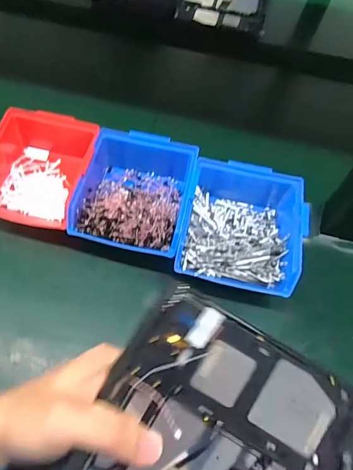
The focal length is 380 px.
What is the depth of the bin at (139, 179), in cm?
44.9
